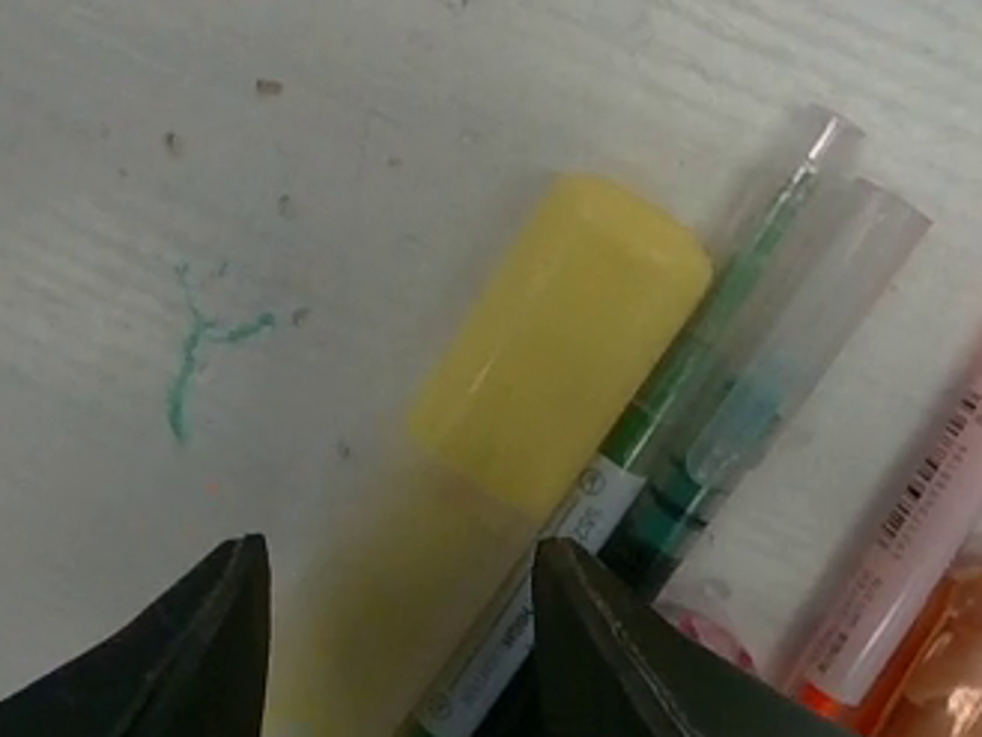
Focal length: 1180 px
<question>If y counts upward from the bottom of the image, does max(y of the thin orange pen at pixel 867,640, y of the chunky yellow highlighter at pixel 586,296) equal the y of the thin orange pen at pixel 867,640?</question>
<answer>no</answer>
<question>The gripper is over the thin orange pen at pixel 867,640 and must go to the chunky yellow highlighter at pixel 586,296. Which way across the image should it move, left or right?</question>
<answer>left</answer>
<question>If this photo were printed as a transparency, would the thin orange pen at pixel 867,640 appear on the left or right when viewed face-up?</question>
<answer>right</answer>
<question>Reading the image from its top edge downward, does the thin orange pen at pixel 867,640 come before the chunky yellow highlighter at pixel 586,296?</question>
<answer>no</answer>
